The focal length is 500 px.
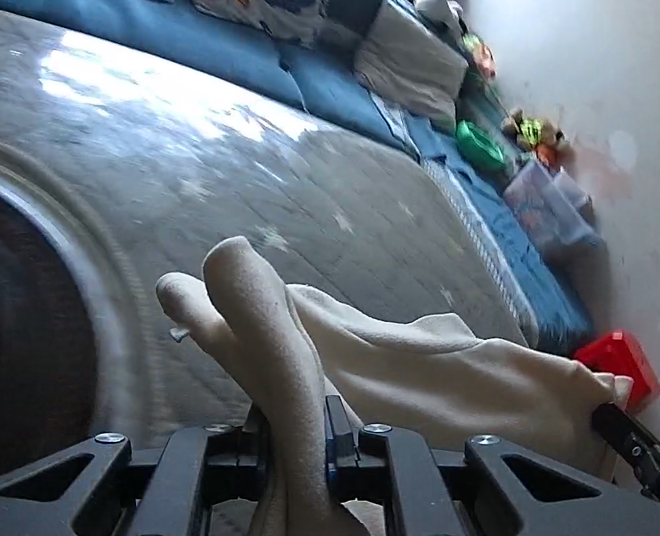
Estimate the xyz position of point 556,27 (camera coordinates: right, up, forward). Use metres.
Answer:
(1.246, 1.310, 2.274)

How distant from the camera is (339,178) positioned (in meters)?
0.523

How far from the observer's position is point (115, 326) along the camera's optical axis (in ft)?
0.824

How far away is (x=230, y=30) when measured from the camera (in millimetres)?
1502

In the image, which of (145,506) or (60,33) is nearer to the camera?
(145,506)

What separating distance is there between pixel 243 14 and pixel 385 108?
67.9 centimetres

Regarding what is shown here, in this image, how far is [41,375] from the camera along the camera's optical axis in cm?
20.6

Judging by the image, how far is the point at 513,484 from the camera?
0.250ft

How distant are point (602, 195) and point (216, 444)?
2.321 metres

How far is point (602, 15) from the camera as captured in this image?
2059 millimetres

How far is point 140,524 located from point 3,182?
0.272 meters

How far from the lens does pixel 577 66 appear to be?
2.172 meters

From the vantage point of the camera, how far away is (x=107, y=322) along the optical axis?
24.9cm

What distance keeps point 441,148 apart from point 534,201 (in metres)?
0.472

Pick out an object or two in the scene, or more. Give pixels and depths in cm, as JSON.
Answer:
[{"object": "cream garment", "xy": [401, 352], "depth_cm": 21.1}, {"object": "grey star-patterned table", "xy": [161, 138], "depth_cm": 37.6}]

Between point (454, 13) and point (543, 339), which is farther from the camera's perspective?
point (454, 13)

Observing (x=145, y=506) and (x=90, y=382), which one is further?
(x=90, y=382)

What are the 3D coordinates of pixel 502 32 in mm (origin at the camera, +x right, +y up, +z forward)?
(1021, 1374, 2550)
